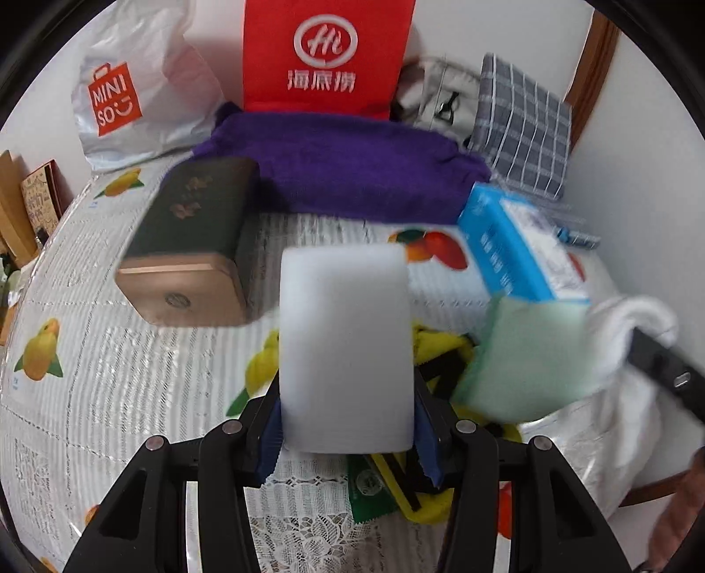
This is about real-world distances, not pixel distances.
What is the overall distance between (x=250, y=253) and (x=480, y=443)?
0.584ft

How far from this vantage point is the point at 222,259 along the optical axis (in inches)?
4.98

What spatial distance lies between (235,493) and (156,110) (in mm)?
386

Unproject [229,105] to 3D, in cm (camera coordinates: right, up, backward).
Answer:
(-17.2, 29.2, -28.5)

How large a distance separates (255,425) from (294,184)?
0.649ft

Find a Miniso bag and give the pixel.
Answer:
(128,97)

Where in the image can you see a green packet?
[370, 494]

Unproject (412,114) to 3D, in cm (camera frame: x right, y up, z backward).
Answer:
(10.6, 31.4, -35.3)

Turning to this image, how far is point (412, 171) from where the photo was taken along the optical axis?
1.043ft

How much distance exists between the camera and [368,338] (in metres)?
0.094

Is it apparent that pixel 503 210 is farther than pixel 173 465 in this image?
Yes

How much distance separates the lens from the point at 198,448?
67 mm

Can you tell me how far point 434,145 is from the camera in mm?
344

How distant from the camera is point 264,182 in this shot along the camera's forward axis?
0.674ft

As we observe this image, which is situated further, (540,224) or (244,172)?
(540,224)

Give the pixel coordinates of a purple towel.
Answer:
(353,172)

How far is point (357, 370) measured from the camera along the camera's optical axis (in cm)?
9.2

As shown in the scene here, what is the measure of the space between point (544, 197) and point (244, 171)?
498 millimetres

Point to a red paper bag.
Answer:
(326, 53)

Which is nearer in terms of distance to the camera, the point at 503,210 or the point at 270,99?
the point at 503,210

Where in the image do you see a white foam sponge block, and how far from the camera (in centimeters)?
[346, 348], 9.3 centimeters

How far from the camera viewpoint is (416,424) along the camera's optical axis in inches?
3.56
